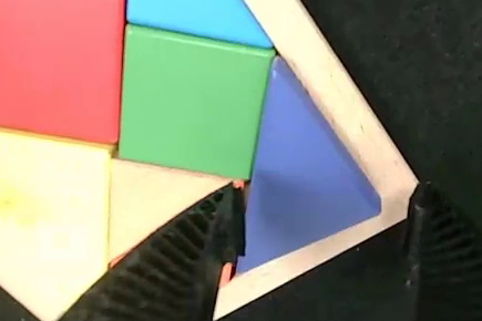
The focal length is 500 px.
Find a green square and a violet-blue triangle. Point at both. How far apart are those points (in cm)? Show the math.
Green square: pixel (193, 100), depth ≈ 13.2 cm
Violet-blue triangle: pixel (299, 172), depth ≈ 13.8 cm
Difference across the image ≈ 3.4 cm
Depth difference = 13.8 - 13.2 = 0.6 cm
Total distance = sqrt(difference across the image^2 + depth difference^2) = sqrt(3.4^2 + 0.6^2) = 3.5 cm
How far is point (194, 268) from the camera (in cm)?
10.0
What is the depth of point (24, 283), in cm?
15.6
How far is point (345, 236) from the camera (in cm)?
14.7
